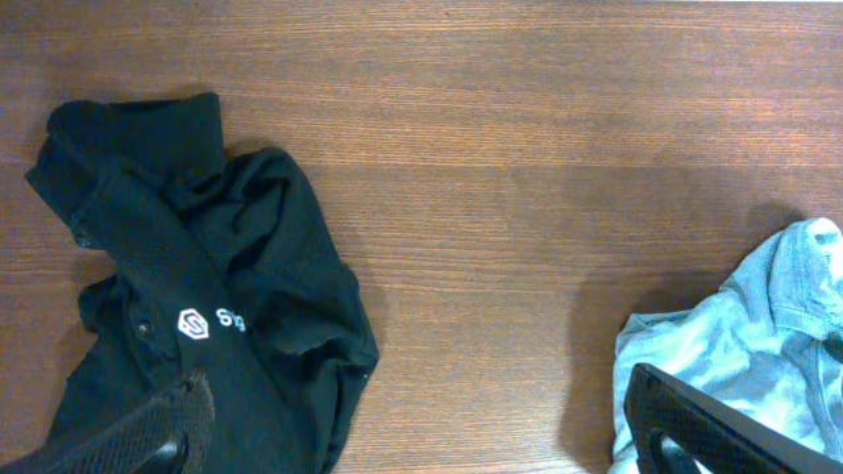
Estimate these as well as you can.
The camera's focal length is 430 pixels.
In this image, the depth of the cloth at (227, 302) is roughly 11 in.
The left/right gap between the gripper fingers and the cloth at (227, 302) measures 5 in left.
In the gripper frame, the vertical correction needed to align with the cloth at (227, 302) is 4 in down.
